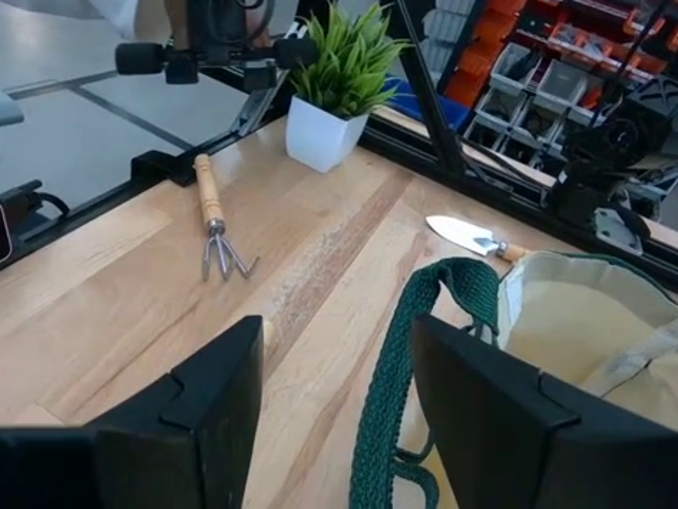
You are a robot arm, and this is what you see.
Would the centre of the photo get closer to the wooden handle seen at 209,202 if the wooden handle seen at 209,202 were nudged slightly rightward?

Yes

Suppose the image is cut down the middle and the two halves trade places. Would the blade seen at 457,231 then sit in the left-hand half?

Yes

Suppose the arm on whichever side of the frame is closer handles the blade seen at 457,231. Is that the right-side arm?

Yes

